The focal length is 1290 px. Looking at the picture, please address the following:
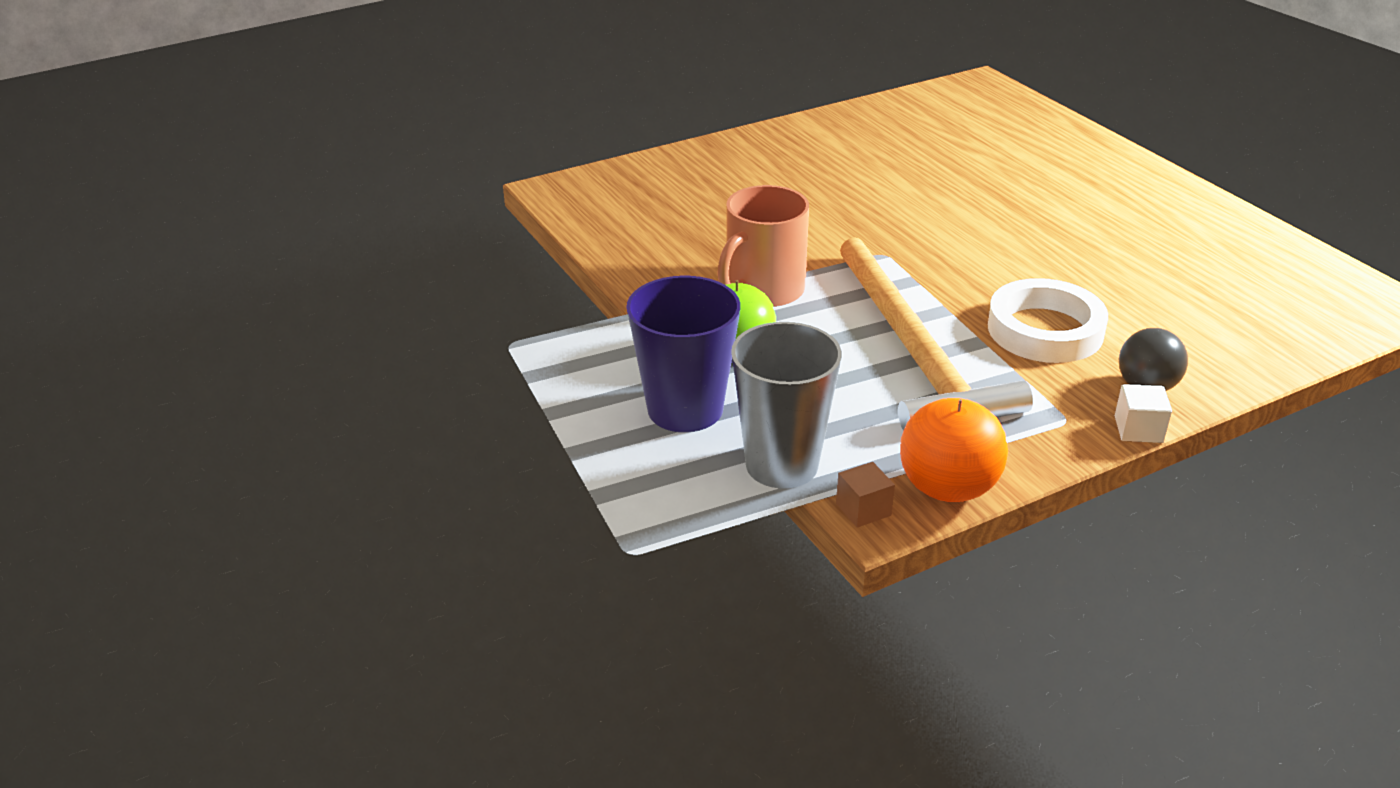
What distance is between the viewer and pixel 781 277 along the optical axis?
121.2 centimetres

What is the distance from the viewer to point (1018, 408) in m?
1.08

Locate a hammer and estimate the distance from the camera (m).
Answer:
[927,346], 1.130 m

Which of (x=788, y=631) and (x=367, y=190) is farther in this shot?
(x=367, y=190)

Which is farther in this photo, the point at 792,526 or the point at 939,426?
the point at 792,526

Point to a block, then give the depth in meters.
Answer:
[865, 494], 0.963 meters

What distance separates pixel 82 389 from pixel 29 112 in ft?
4.41

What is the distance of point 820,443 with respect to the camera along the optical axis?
100.4 cm

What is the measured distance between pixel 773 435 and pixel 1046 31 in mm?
3073

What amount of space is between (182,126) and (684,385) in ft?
8.58

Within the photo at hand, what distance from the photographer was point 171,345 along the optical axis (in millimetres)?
2438

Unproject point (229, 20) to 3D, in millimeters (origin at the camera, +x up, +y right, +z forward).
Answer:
(1076, -1355, 3720)

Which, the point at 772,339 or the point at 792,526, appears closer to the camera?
the point at 772,339

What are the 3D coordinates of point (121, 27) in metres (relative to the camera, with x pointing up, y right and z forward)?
(1.013, -1.598, 3.568)

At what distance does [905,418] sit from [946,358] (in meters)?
0.08

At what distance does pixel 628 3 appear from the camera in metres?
3.91

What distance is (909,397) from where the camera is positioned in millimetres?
1112

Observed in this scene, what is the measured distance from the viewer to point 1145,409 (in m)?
1.04

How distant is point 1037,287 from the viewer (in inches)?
47.71
